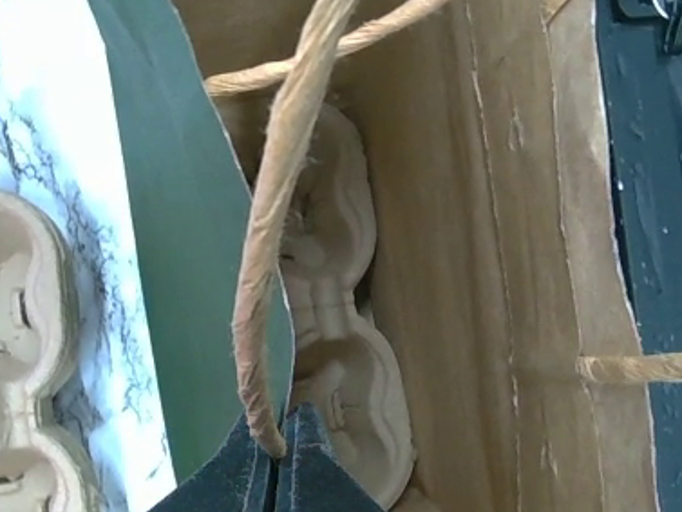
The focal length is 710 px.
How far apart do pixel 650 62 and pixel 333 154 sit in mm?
199

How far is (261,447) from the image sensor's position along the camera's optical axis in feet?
0.361

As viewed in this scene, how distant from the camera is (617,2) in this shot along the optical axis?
43.4 centimetres

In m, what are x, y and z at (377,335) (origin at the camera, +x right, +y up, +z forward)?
(0.020, -0.045, 0.392)

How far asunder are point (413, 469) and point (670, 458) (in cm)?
14.8

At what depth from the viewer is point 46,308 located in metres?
0.318

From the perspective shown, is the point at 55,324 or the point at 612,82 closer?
the point at 55,324

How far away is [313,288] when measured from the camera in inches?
15.42

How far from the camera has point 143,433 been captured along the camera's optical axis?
1.220 ft

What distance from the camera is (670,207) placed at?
42.3 centimetres

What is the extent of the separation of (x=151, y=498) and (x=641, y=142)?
345 mm

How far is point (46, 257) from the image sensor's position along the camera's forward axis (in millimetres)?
322

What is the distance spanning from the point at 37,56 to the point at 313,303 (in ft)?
0.683

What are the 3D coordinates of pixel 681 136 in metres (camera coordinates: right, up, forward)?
(0.199, 0.069, 0.430)

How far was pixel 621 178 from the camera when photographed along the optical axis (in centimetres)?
42.3

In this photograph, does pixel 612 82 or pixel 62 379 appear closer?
pixel 62 379

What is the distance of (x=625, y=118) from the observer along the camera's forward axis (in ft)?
1.406

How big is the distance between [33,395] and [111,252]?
10.1 cm

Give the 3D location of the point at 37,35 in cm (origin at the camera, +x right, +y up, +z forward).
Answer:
(-17.1, 12.4, 40.5)

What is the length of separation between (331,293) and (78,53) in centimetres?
19.7
